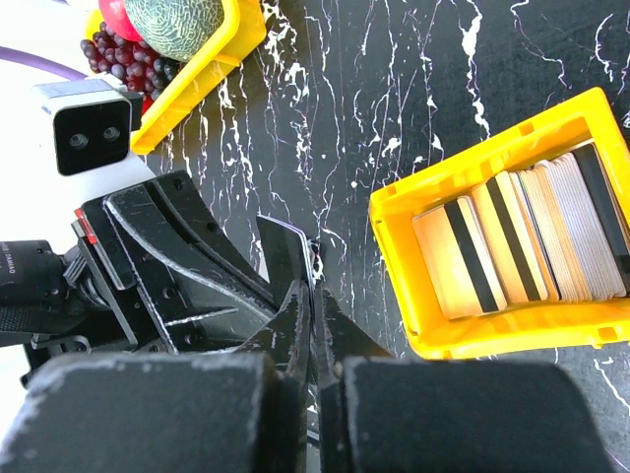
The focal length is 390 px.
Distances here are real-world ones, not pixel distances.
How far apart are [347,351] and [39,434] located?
60 millimetres

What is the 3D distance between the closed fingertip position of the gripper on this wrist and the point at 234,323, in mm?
72

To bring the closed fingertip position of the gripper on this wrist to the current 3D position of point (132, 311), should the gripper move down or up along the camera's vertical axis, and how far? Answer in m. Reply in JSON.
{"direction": "down", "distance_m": 0.020}

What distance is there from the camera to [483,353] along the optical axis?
0.752ft

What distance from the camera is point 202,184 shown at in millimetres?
559

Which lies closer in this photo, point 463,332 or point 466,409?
point 466,409

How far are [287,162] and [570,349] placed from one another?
1.036 feet

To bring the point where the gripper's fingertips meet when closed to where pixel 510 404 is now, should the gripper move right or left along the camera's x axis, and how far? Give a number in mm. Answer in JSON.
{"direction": "right", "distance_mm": 18}

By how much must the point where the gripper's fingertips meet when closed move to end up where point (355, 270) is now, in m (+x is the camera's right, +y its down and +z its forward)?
(0.039, 0.010, 0.237)

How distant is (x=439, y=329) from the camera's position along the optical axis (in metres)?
0.299

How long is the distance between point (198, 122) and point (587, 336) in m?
0.520

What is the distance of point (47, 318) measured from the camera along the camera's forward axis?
241 millimetres

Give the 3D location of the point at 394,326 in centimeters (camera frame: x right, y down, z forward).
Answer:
(7.1, 8.1, 36.2)

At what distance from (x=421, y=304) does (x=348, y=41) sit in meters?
0.252

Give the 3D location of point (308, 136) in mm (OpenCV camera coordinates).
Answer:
(-11, -111, 410)

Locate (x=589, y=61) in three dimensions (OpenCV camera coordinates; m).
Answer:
(0.172, -0.114, 0.243)

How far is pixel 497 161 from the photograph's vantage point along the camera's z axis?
0.228m

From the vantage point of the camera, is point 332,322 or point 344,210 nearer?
point 332,322

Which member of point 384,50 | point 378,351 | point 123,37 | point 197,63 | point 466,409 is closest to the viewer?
point 466,409

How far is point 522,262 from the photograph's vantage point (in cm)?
25.2

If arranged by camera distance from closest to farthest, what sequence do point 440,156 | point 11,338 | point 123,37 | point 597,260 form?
point 597,260, point 11,338, point 440,156, point 123,37

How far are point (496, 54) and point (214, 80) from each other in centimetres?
34.9

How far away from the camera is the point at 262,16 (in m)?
0.434

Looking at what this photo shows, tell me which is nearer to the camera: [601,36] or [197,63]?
[601,36]

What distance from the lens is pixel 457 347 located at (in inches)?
9.40

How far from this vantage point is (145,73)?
0.541 metres

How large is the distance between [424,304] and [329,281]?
13.0 cm
